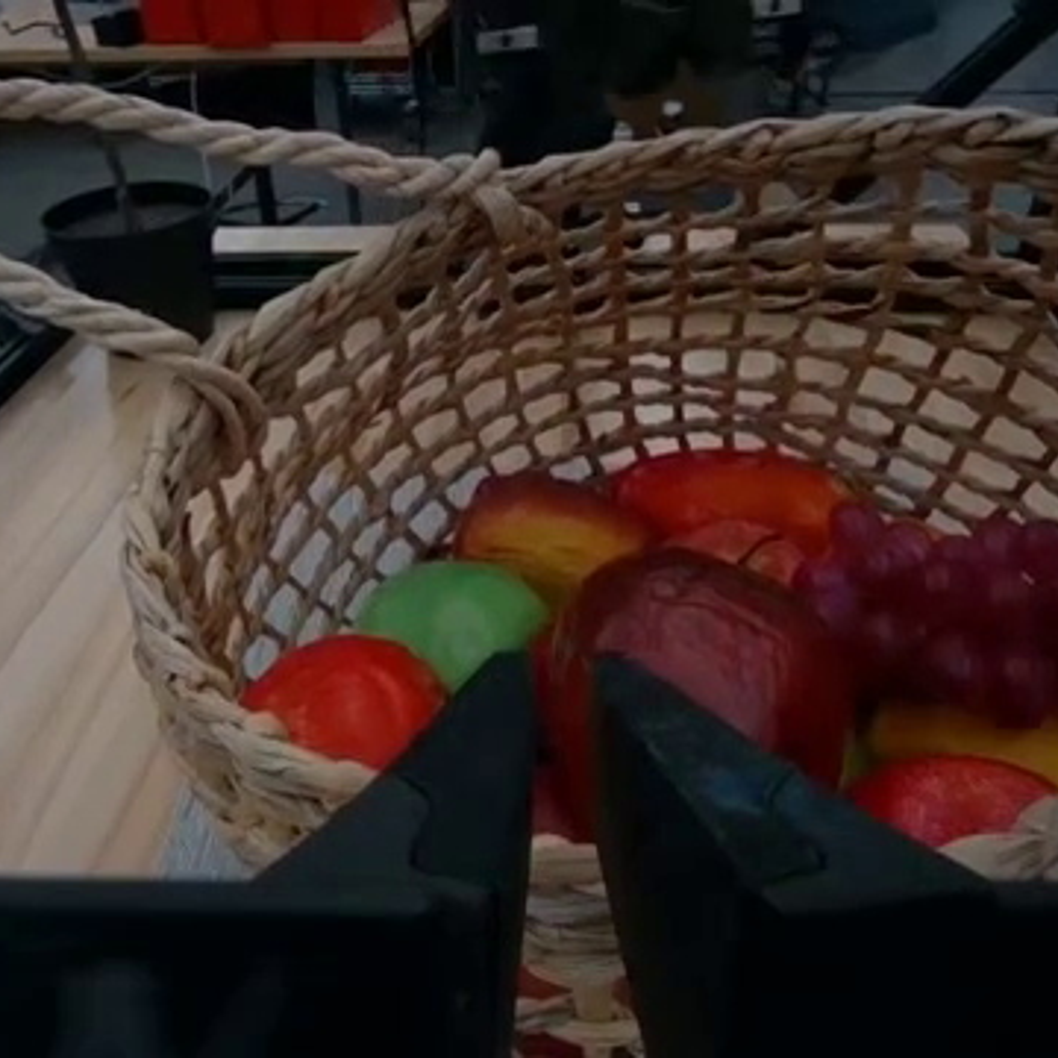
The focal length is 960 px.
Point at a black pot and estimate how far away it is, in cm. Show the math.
Location: (142, 268)
Endpoints: (57, 261), (213, 261)
Apparent size = 213 − 57 = 156 px
Real size ≈ 10.4 cm
Distance from the camera = focal length × real size / apparent size = 960 × 10.4 / 156 = 64.0 cm
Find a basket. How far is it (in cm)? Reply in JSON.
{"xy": [1030, 333], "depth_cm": 30.0}
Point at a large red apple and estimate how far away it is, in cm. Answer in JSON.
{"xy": [944, 794], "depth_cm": 22.2}
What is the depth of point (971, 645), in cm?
25.7
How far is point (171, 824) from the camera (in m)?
0.366
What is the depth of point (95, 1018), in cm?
3.4
